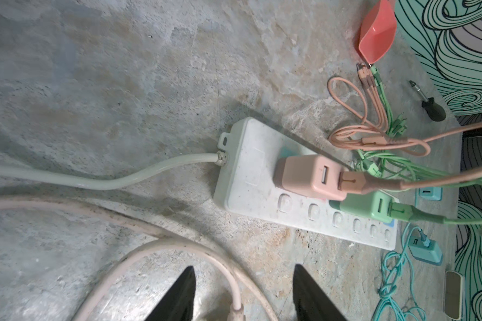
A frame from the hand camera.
Camera distance of the white power strip?
15.3 cm

Compute the x-y correction (end-effector frame, no approach) needed to point the gripper at the white power strip.
right 0.4 cm and up 0.0 cm

